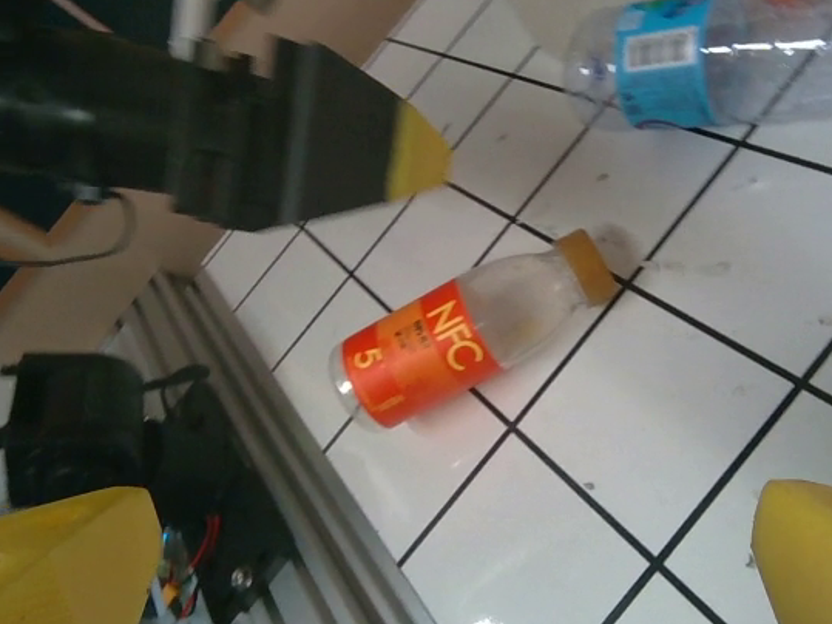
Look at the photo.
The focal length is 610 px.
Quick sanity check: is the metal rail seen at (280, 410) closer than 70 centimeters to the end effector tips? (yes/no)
yes
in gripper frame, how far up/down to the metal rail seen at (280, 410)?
down: 20.3 centimeters
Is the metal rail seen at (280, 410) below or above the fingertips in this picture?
above
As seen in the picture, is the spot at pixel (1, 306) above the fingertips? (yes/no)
yes
